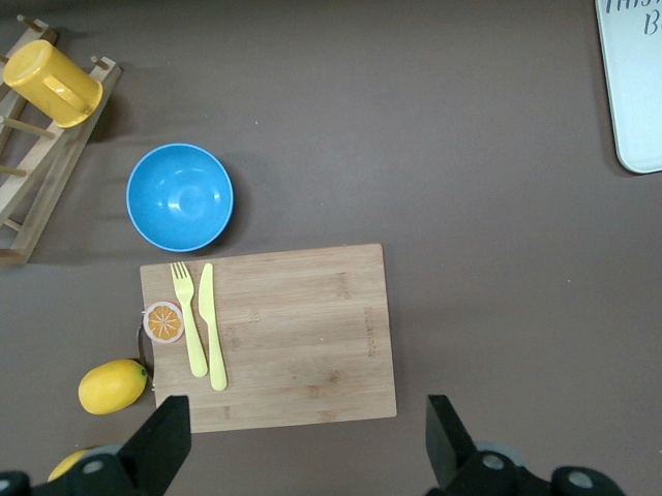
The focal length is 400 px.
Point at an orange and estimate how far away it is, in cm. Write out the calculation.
Position in the image: (161, 319)
Edges: (163, 302), (163, 343)
Apparent size = 343 - 302 = 41 px
Actual size ≈ 5.6 cm
Depth = focal length * actual size / apparent size = 400 * 5.6 / 41 = 54.6 cm
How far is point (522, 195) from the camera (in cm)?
54.0
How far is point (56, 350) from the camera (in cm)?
56.2
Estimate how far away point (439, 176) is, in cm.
54.1
